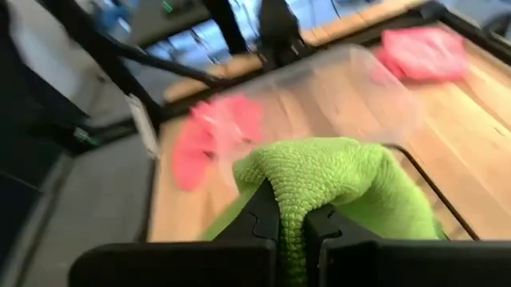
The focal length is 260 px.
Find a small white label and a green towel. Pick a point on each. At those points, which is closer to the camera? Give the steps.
Small white label: at (144, 127), depth ≈ 62.1 cm
Green towel: at (339, 171), depth ≈ 9.2 cm
Depths: 9.2 < 62.1
Closer: green towel
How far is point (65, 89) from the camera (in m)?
2.82
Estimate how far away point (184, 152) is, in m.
0.58
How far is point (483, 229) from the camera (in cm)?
33.2
